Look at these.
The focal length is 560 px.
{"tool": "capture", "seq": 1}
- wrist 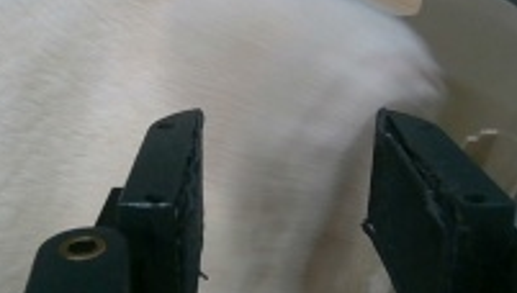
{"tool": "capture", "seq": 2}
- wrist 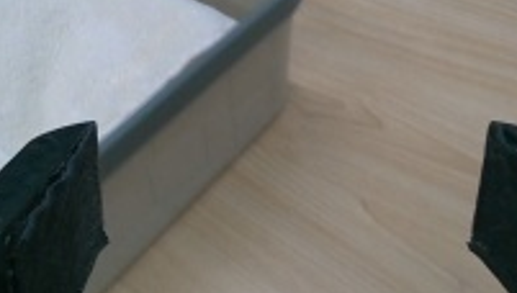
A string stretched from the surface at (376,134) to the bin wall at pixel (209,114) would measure 104 mm.
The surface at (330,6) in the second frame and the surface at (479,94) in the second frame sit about 118 mm from each other.
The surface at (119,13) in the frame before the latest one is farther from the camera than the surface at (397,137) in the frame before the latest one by 95 mm.
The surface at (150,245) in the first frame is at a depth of 74 mm.
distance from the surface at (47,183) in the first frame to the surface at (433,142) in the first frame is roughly 125 mm
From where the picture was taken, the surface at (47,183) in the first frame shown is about 173 mm away.
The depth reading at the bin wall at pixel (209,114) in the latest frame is 241 mm.
